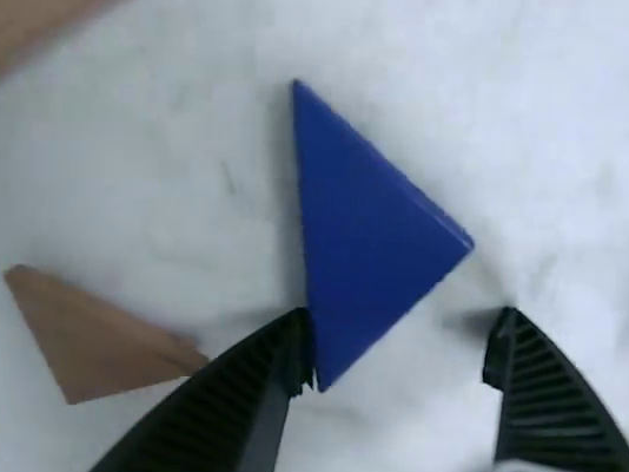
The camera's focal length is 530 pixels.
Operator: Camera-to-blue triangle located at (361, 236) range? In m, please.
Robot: About 0.122 m
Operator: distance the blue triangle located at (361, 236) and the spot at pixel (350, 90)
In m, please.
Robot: About 0.033 m
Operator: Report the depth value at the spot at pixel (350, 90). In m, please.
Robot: About 0.119 m
